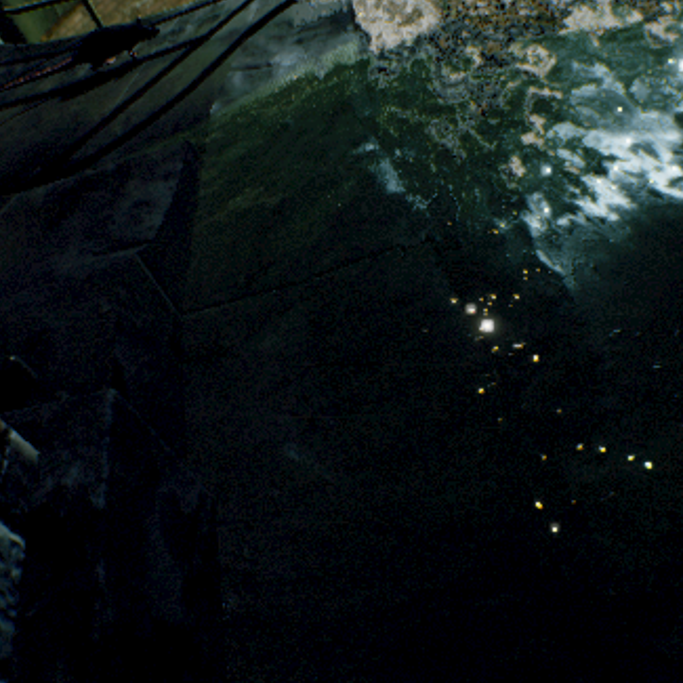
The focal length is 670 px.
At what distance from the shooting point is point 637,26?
2.43m

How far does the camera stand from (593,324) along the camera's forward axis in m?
1.64

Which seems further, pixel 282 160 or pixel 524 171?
pixel 282 160

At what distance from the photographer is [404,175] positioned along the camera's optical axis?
231 centimetres

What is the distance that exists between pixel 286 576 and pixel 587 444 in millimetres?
673

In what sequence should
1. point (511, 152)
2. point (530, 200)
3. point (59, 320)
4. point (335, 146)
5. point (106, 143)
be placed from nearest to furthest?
point (59, 320), point (530, 200), point (511, 152), point (335, 146), point (106, 143)

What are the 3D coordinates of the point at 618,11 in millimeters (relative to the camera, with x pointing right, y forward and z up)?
(1036, 2543, 1250)

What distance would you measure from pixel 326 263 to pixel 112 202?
820 mm

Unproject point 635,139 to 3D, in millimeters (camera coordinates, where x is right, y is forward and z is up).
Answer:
(865, 2027, 606)

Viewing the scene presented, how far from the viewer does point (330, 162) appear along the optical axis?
2.26 m

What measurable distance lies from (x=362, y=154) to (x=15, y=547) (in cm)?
168

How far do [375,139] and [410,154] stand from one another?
16 centimetres

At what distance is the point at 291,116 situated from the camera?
2.58m

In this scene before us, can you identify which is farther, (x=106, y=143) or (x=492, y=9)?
(x=492, y=9)

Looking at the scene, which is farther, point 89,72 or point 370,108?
point 89,72

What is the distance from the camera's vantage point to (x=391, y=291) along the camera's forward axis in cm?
175

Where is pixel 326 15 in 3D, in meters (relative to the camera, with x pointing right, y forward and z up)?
(-0.08, 3.18, 1.59)

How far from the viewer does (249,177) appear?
7.61 feet

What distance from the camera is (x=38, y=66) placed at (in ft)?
13.7

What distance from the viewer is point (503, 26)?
9.16 feet

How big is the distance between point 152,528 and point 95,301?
0.62 metres

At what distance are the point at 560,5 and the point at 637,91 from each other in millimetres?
797

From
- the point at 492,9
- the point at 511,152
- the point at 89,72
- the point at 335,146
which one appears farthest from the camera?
the point at 89,72
